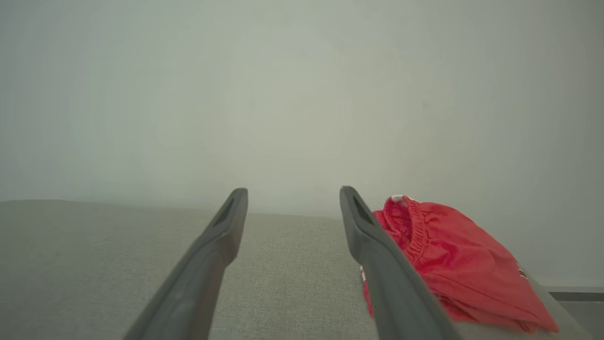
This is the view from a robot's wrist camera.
### what's the real distance point column 471, row 224 to point column 239, row 23
21.8 in

### farther from camera: point column 75, row 307 than point column 104, row 78?
No

### How far is point column 259, row 322 from me, looking through this camera?
9.5 in

### How much more distant from the viewpoint is point column 44, row 116 than point column 471, row 224?
9.3 in

